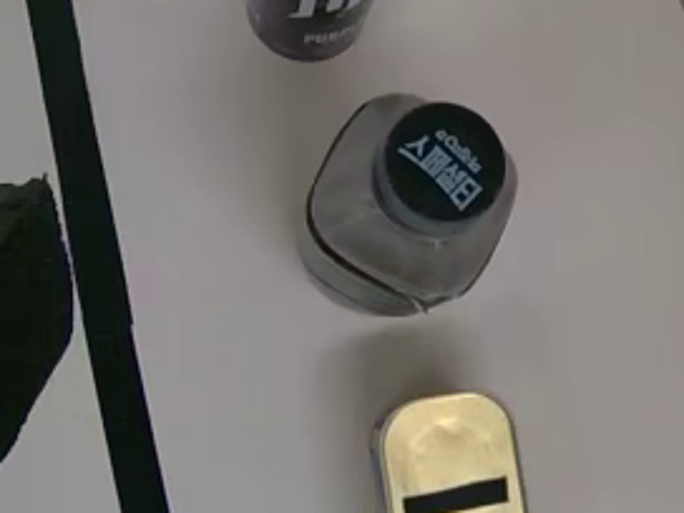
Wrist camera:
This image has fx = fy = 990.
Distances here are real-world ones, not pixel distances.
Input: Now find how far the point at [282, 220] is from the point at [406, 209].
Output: Around 166 mm, point to point.
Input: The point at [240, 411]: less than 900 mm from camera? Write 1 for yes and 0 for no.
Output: 1
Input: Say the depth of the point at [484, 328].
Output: 460 mm.
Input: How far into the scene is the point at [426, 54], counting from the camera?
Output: It's about 476 mm away.
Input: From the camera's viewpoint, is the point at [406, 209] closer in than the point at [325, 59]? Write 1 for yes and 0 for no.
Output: 1
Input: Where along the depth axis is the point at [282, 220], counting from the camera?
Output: I'd say 457 mm.
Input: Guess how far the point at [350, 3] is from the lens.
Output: Approximately 405 mm.
